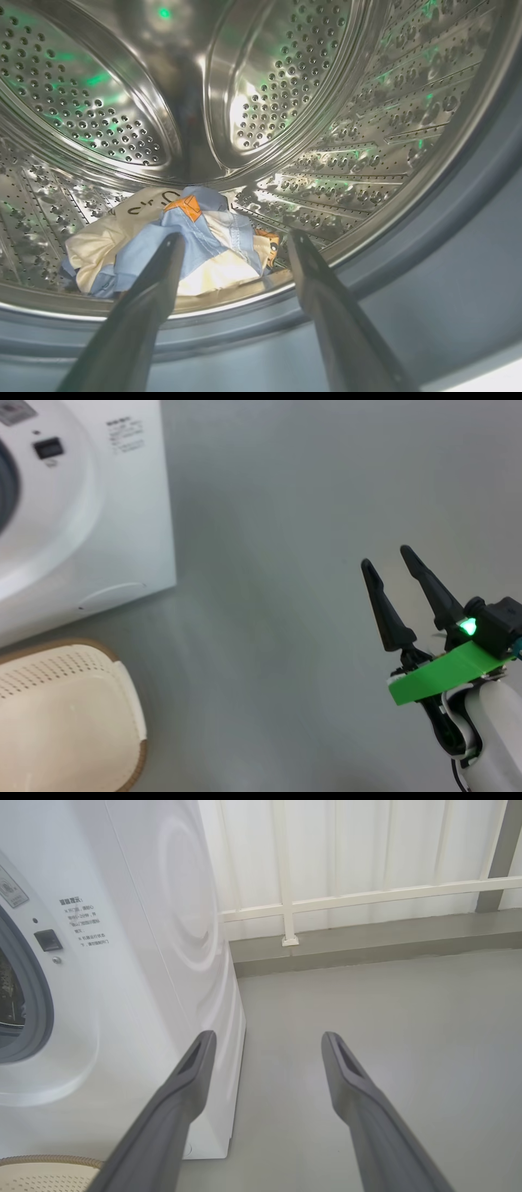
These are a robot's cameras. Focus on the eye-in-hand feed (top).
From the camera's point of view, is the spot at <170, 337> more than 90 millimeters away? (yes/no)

yes

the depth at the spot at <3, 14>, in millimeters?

around 256 millimeters

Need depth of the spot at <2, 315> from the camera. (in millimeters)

around 153 millimeters

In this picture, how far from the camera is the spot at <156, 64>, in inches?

around 13.2 inches

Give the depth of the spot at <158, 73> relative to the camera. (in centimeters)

around 34.1 centimeters

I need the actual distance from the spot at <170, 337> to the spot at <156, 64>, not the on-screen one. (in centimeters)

around 31.7 centimeters

